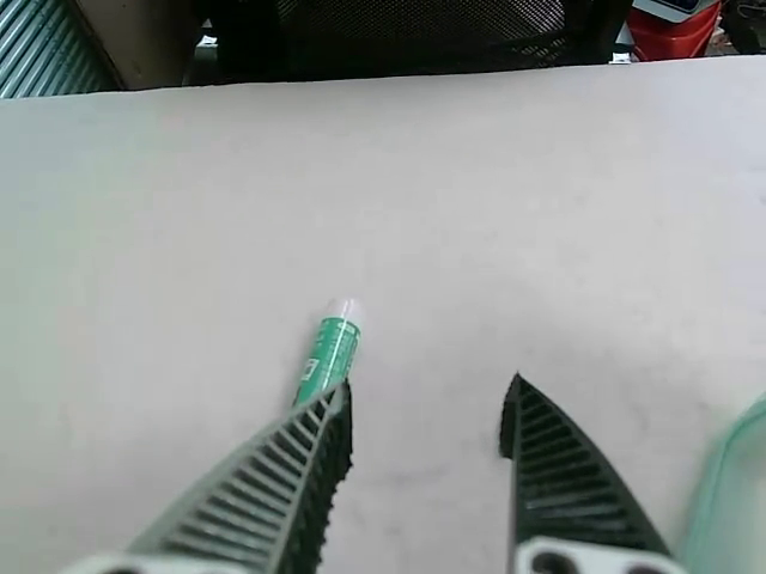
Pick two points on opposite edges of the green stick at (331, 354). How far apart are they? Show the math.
Actual size: about 1.9 cm
Edge pixels: (312, 347), (352, 362)
Size in pixels = sqrt((352 - 312)^2 + (362 - 347)^2) = 43 px
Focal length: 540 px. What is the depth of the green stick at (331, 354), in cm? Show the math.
Depth = focal length * actual size / size in pixels = 540 * 1.9 / 43 = 23.9 cm
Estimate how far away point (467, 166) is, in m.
0.334
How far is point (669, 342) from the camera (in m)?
0.255
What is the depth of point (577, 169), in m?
0.330
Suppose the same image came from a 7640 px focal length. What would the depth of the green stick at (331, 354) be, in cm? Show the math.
Depth = focal length * actual size / size in pixels = 7640 * 1.9 / 43 = 337.6 cm
